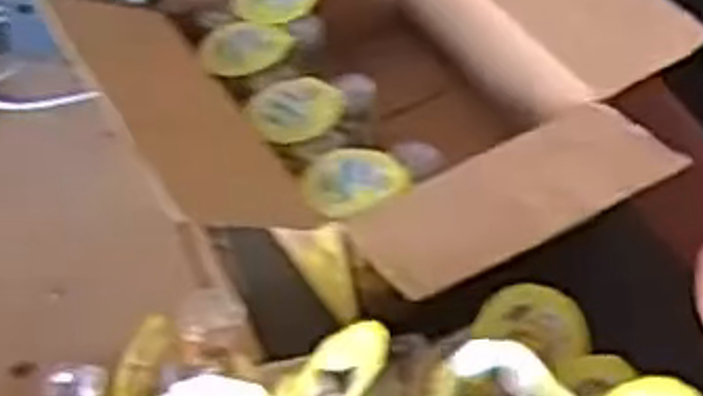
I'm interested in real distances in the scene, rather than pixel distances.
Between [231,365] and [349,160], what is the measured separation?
224 mm

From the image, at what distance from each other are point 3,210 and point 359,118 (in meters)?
0.346

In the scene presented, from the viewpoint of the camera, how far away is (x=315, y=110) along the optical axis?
102.2cm

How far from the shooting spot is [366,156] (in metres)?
0.975

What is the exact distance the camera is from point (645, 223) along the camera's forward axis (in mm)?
1031

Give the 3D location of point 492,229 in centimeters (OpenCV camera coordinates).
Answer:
(9.9, 2.2, 88.1)

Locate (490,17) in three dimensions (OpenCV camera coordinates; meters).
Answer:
(0.116, -0.151, 1.049)

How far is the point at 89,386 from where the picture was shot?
860 millimetres

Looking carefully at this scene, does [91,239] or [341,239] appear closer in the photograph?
[341,239]

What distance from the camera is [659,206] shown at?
3.375ft

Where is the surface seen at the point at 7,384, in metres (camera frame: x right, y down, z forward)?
(-0.270, 0.147, 1.015)

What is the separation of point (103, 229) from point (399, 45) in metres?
0.329

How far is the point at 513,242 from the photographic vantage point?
86.9 cm

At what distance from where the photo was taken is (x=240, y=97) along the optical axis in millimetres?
1045

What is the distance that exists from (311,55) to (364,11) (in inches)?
4.31

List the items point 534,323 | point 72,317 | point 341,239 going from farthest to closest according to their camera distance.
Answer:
1. point 72,317
2. point 341,239
3. point 534,323

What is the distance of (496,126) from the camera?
1160 millimetres

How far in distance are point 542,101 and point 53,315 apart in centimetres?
44.0

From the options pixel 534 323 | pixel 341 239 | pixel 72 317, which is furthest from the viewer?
pixel 72 317

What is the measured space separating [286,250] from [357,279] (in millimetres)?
176

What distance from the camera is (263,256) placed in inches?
43.56
